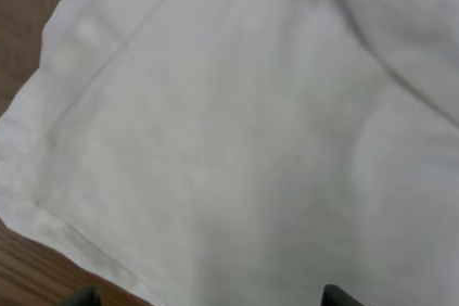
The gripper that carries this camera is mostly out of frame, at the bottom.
**How far is the white garment at (269, 139) in front of your fingers, counting only the direction they point? In centimeters, please.**
14.1 centimetres.

**The white garment at (269, 139) is to the right of the end effector, true?**
Yes.

